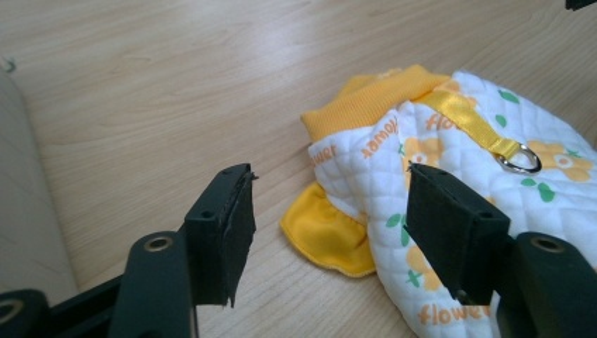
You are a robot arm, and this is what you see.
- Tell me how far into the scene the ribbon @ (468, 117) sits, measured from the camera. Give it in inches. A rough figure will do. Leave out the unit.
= 6
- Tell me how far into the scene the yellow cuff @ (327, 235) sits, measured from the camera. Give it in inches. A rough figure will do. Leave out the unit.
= 7
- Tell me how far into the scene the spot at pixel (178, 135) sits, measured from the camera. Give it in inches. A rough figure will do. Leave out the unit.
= 8
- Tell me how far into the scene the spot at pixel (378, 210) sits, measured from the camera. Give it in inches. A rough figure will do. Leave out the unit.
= 6
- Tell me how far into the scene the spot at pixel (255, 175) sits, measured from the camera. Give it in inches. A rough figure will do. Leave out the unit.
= 8
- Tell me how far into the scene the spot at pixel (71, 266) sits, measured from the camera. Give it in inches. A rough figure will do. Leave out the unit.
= 6
